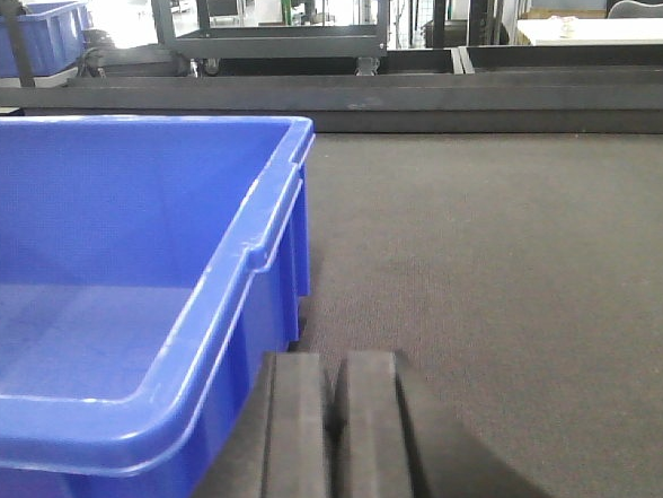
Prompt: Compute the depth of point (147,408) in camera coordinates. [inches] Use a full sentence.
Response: From where the picture was taken, point (147,408) is about 7.1 inches away.

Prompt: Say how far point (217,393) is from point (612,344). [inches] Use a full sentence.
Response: The distance separating point (217,393) and point (612,344) is roughly 14.0 inches.

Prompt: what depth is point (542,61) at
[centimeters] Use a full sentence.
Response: Relative to the camera, point (542,61) sits at a depth of 177.2 centimeters.

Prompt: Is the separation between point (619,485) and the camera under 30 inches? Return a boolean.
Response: True

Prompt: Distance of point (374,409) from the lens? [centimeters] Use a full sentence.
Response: The distance from the camera to point (374,409) is 9.4 centimeters.

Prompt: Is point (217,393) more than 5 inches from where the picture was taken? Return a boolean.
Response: True

